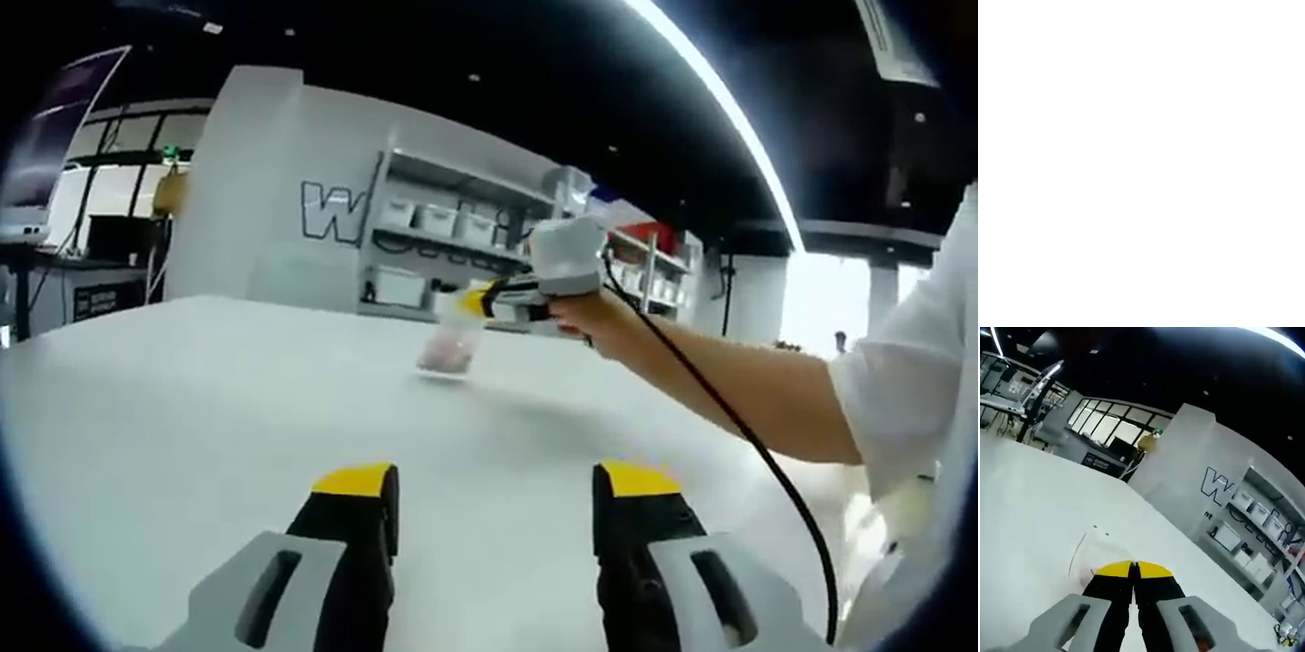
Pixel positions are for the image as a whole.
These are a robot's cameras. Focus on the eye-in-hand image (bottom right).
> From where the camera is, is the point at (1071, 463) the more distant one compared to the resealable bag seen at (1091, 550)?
Yep
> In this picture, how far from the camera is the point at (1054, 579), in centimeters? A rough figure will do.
Estimated at 14 centimeters.
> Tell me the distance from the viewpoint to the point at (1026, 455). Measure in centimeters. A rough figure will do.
It's roughly 39 centimeters from the lens.
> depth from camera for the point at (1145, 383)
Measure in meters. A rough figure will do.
2.79 meters.
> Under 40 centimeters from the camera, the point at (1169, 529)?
Nope
